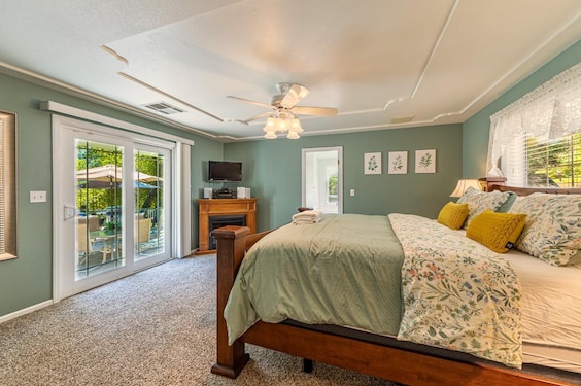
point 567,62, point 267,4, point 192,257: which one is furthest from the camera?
point 192,257

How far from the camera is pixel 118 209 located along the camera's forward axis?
10.7ft

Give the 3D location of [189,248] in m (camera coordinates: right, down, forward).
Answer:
(-1.88, 1.03, 4.31)

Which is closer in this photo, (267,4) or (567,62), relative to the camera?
(267,4)

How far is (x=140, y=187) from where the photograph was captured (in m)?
3.60

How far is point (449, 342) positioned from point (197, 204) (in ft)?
14.2

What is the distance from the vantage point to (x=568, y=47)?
6.45ft

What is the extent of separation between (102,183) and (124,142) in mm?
638

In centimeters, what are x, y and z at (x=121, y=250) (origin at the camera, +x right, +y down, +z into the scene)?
(-240, 82, 328)

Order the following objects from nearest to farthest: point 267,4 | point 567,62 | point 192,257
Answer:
1. point 267,4
2. point 567,62
3. point 192,257

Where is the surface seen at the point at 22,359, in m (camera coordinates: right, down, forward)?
(-1.92, 1.19, 1.63)

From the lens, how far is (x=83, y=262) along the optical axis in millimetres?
2855

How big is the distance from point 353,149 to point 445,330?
3821 mm

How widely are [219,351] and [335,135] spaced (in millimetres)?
4086

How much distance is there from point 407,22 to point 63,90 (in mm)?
3398

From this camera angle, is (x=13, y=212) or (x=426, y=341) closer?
(x=426, y=341)

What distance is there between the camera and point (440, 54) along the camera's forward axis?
2.07 m

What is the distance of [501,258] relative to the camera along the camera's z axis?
1236 mm

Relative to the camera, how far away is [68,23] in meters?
1.58

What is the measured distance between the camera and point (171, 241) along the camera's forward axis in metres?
4.18

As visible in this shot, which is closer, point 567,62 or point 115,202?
point 567,62

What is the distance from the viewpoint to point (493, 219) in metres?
1.59

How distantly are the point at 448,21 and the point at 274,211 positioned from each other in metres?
4.10
